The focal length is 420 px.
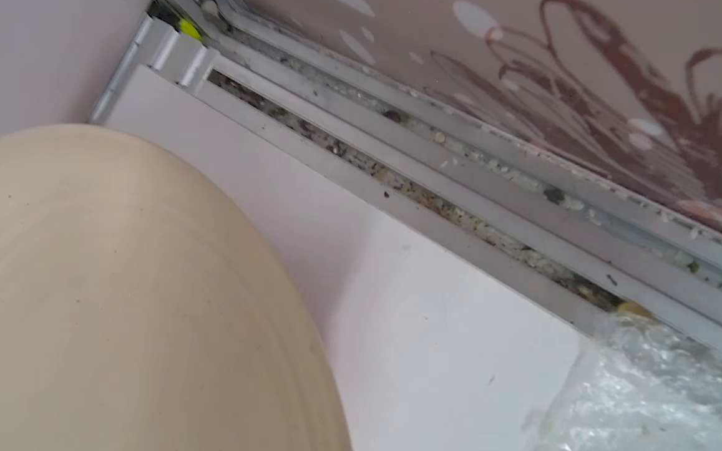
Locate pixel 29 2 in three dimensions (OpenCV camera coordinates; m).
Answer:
(-0.197, -0.122, 0.257)

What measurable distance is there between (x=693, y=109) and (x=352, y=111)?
0.601 ft

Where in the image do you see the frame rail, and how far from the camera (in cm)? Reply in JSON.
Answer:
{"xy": [473, 204], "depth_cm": 21.2}

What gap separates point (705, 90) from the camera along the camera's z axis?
0.121 metres

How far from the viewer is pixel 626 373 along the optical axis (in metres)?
0.161

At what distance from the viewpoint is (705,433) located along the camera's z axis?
0.149 m

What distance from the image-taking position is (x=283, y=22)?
304 millimetres

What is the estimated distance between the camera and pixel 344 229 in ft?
0.688

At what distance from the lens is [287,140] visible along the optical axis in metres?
0.253

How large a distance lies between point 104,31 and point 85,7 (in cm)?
1.7

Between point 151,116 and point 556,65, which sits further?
point 151,116

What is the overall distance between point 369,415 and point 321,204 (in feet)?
0.322

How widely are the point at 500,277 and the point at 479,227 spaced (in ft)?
0.117

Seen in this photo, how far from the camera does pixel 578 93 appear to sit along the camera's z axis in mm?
161

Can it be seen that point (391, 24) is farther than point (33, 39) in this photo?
No

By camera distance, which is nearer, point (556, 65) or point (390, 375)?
point (556, 65)

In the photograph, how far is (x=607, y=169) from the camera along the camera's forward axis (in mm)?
209

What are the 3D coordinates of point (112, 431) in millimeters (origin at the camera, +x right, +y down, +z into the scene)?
(-86, 66, 138)
